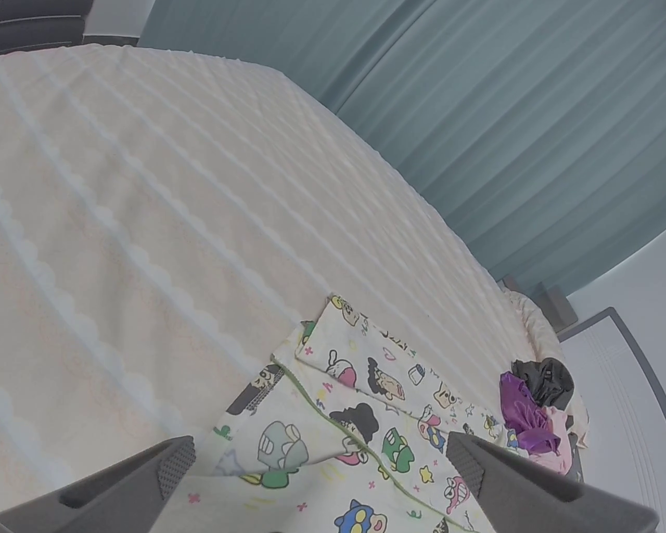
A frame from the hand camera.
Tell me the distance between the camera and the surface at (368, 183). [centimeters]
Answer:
approx. 73.6 cm
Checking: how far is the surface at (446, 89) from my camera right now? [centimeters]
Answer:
approx. 114.5 cm
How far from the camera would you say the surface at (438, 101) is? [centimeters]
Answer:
approx. 118.0 cm
